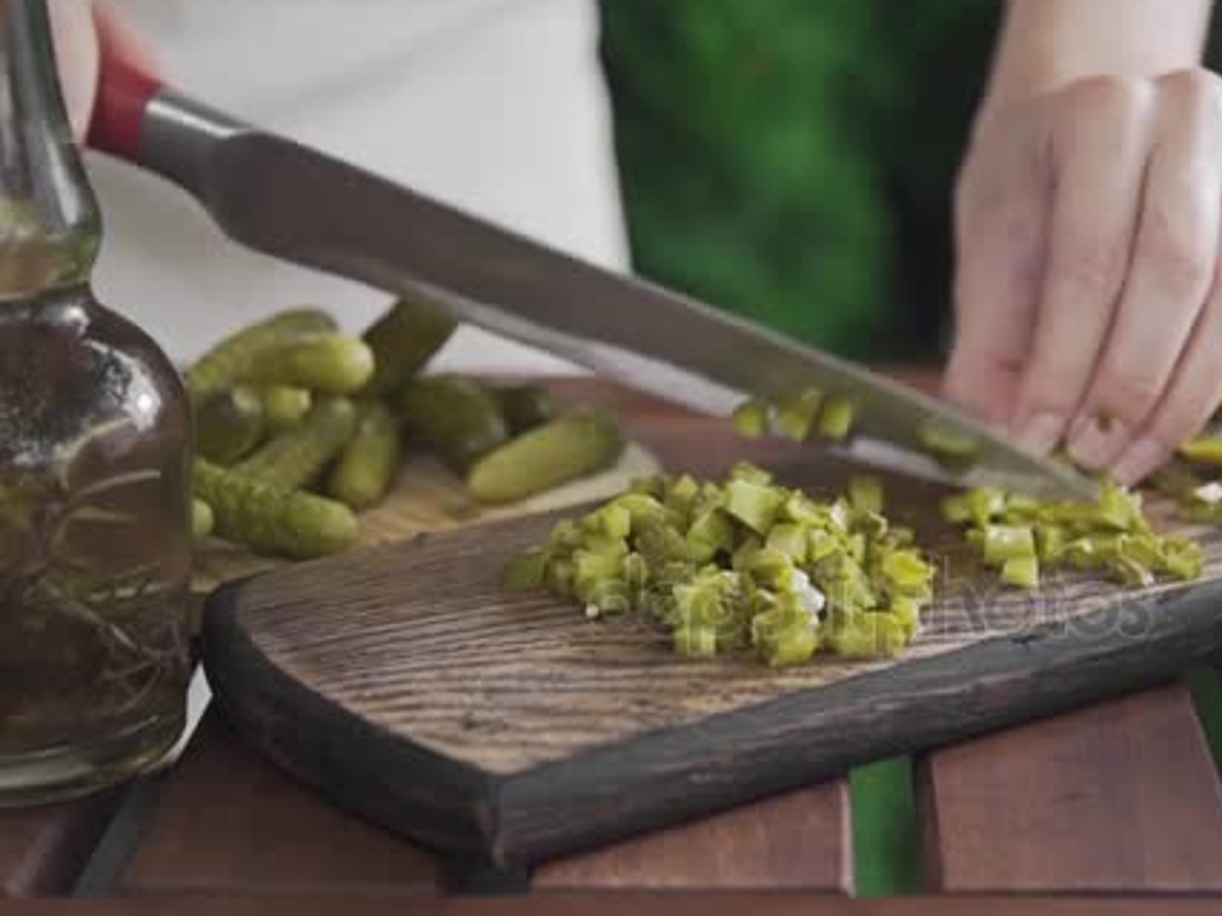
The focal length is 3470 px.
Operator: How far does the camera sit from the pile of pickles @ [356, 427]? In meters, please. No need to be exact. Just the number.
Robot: 0.89
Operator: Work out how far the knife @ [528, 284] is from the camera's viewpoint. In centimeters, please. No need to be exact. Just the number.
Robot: 85
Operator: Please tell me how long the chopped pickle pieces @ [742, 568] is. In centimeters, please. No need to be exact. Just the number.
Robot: 9
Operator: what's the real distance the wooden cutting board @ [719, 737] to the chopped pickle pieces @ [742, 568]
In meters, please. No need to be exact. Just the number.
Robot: 0.06
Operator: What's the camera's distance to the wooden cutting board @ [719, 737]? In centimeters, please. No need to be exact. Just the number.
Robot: 70
